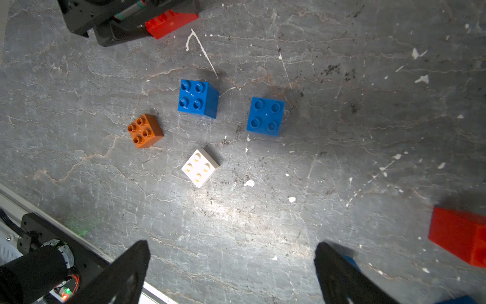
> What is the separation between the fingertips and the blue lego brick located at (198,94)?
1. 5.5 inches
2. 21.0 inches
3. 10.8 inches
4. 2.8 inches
1
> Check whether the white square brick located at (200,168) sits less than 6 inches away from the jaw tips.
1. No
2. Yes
2
